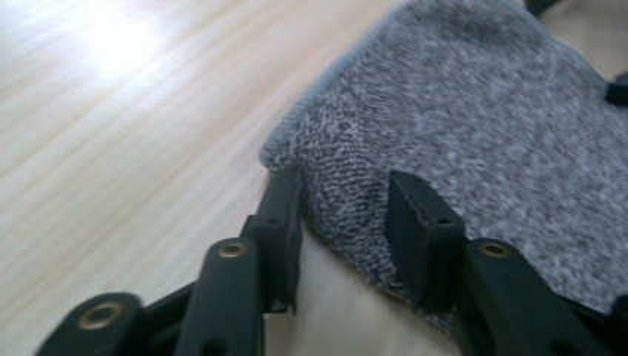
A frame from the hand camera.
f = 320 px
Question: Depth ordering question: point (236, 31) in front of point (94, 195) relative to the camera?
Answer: No

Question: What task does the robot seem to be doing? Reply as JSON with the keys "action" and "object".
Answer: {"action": "gripping or handling", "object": "cloth"}

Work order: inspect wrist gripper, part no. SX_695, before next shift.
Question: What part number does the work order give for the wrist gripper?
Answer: SX_695

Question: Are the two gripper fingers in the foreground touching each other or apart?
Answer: Apart

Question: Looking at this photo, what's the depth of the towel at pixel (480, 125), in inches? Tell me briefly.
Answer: In camera coordinates, the towel at pixel (480, 125) has a depth of 5 in.

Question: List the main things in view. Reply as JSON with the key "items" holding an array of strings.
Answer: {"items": ["grey cloth", "black gripper fingers", "light wood-grain surface"]}

